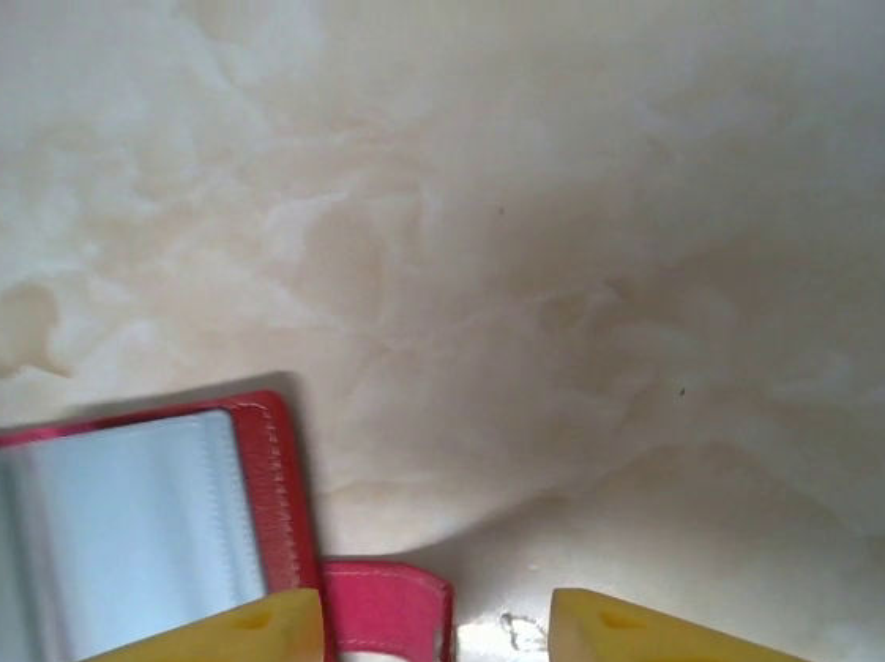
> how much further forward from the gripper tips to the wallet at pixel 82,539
~7 centimeters
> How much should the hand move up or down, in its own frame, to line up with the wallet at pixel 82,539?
4 centimeters down
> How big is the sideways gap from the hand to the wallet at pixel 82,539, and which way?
10 centimeters to the left
